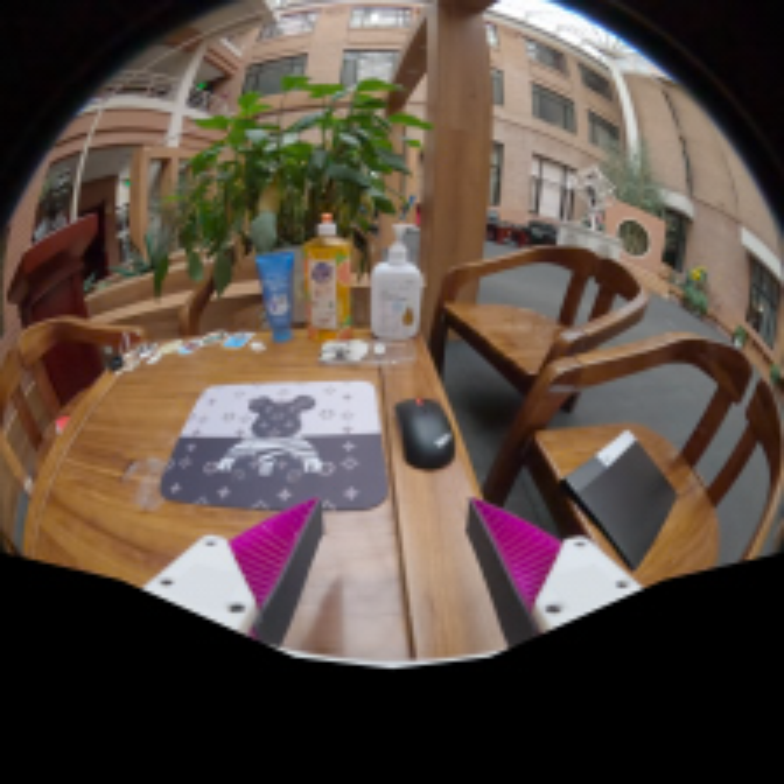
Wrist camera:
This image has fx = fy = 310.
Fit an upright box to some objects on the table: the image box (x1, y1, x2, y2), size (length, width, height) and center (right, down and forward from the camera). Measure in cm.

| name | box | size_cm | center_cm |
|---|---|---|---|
| black computer mouse | [396, 399, 455, 469] | [8.0, 5.2, 3.0] | [3.5, 4.6, 32.6] |

